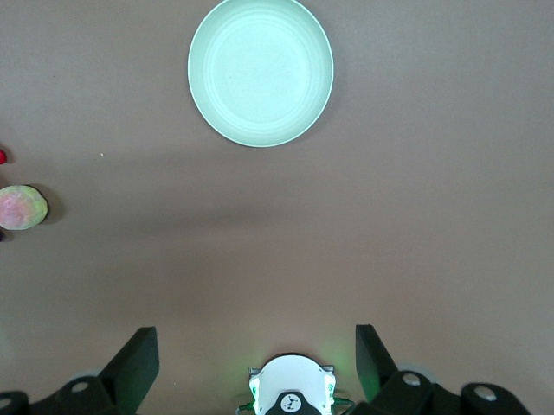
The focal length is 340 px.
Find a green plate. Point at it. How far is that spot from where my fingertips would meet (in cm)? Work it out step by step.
Where the fingertips would meet: at (257, 330), depth ≈ 16.4 cm
Green plate: at (260, 56), depth ≈ 52.0 cm
Ahead = object depth - fingertip depth = 52.0 - 16.4 = 35.6 cm
Right of the fingertips ≈ -1.8 cm
Down from the fingertips ≈ -29.7 cm
Distance = √(ahead² + right² + down²) = √(35.6² + (-1.8)² + (-29.7)²) = 46.4 cm
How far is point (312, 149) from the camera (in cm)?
57.0
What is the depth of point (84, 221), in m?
0.623
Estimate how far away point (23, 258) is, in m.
0.651
